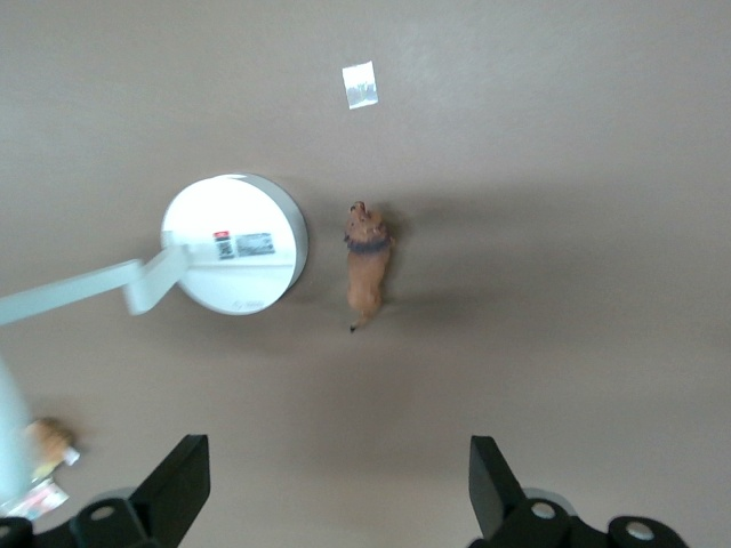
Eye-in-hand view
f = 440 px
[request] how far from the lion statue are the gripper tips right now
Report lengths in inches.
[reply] approximately 7.1 inches
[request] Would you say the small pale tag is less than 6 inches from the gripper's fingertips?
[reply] nope
